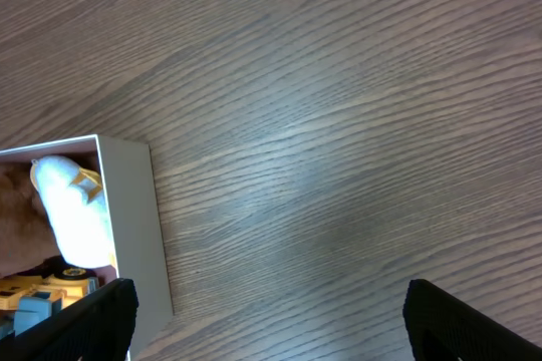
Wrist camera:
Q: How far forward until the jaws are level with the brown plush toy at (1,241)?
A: About 17.2 centimetres
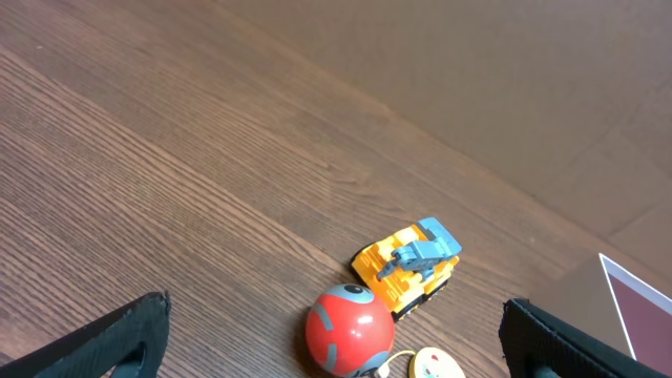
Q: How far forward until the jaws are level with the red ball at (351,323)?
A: About 7.7 centimetres
